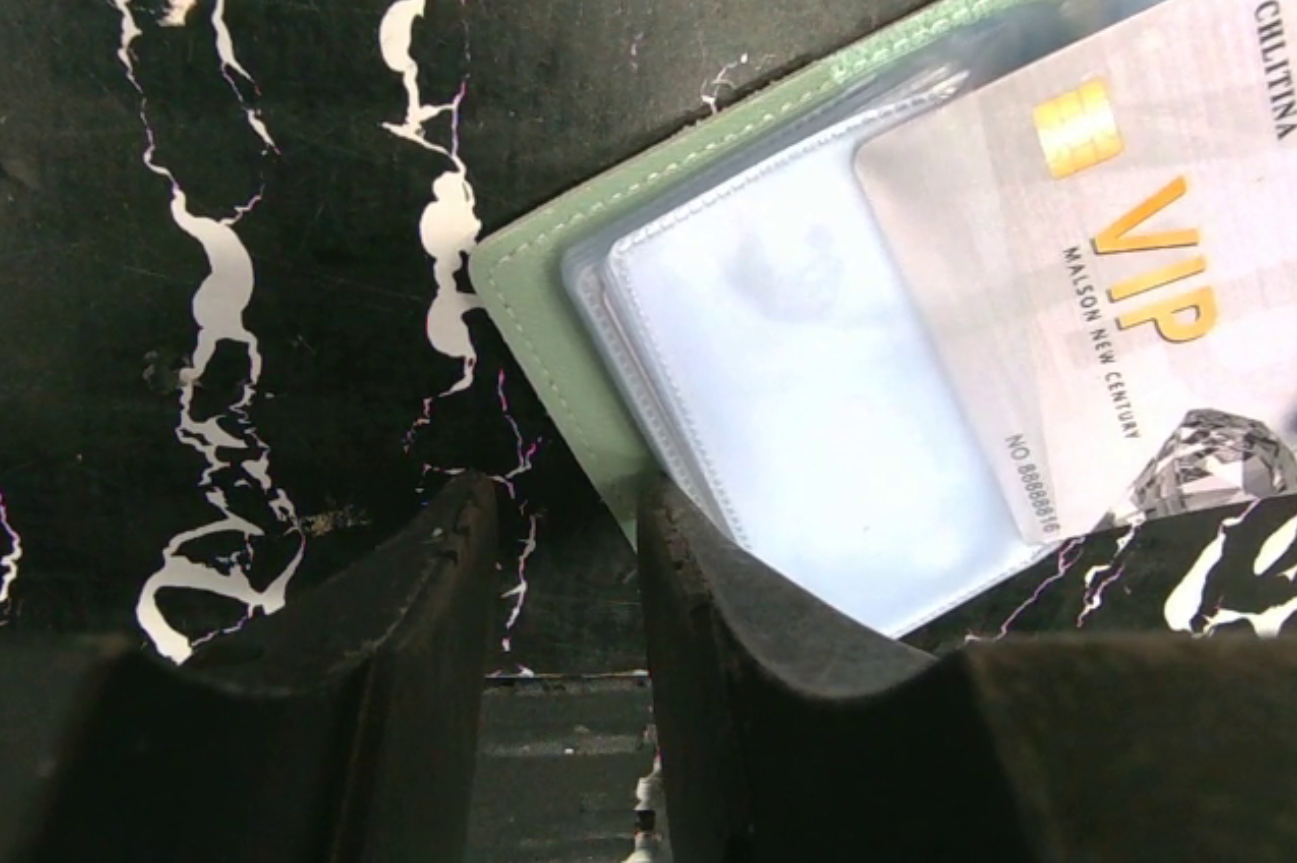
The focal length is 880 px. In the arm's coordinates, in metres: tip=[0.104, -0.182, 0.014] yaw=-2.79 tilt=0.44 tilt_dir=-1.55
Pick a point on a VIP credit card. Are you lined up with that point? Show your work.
VIP credit card: at (1116, 200)
Where the gripper would land: (560, 479)
Error right in the image ≈ 0.071 m
Error up in the image ≈ 0.053 m
Image right, in the arm's axes = (cos(yaw), sin(yaw)) = (cos(-2.79), sin(-2.79)) = (-0.939, -0.344)
Image up, in the arm's axes = (-sin(yaw), cos(yaw)) = (0.344, -0.939)
Move = error right × image right + error up × image up = 0.071 × (-0.939, -0.344) + 0.053 × (0.344, -0.939) = (-0.048, -0.074) m
Goal = tip + move = (0.104, -0.182) + (-0.048, -0.074) = (0.056, -0.256) m
Distance to move = √((-0.048)² + (-0.074)²) = 0.088 m
Lined up (within 0.02 m)? 0.088 ≥ 0.02, so no
